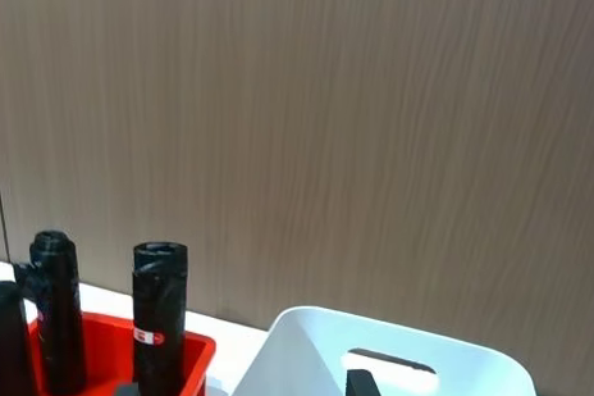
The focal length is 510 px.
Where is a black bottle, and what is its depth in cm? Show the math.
Pixel: (161, 262)
Endpoints: (135, 333), (183, 333)
Span in the image = 183 - 135 = 48 px
Real span ≈ 4.2 cm
Distance from the camera = focal length · real span / span in the image = 510 · 4.2 / 48 = 44.6 cm
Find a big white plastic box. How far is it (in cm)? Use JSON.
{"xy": [478, 392], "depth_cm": 41.3}
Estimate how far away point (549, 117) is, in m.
0.426
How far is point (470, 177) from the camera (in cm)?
46.9
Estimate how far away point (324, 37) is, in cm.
46.6
